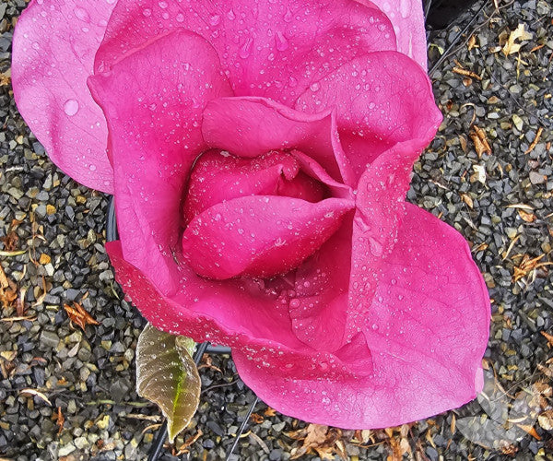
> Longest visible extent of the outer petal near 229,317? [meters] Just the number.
0.115
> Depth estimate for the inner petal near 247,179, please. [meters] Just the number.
0.437
